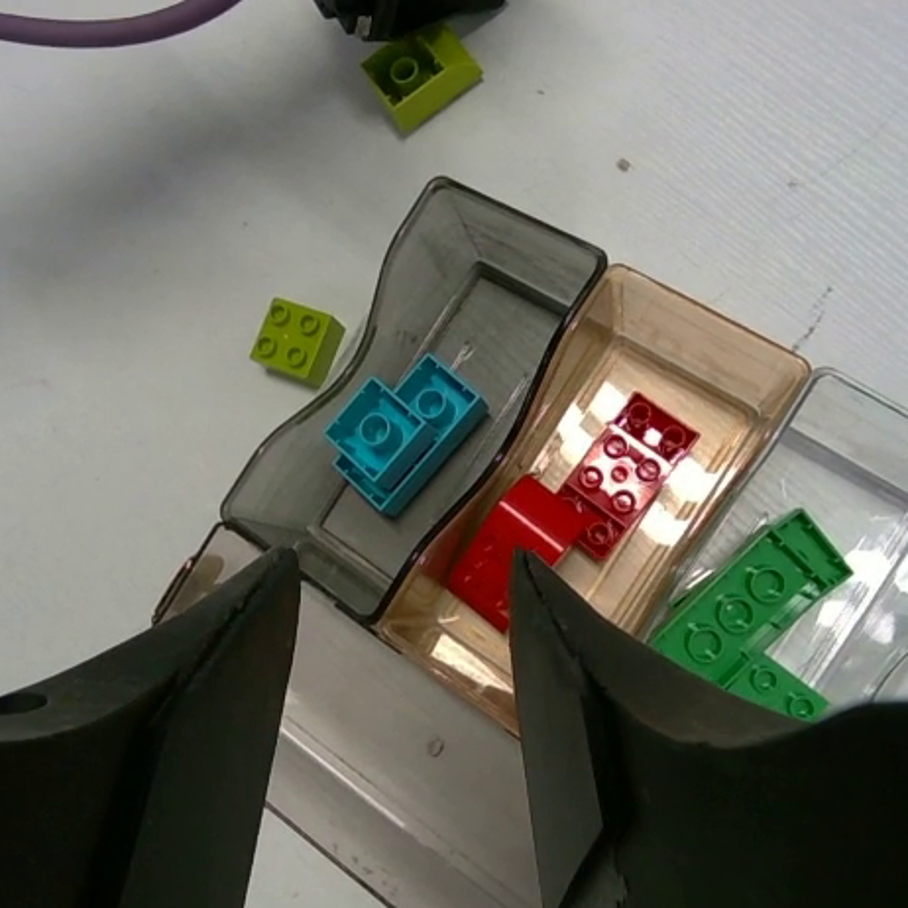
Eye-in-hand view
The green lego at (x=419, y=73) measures 4.5 centimetres across.
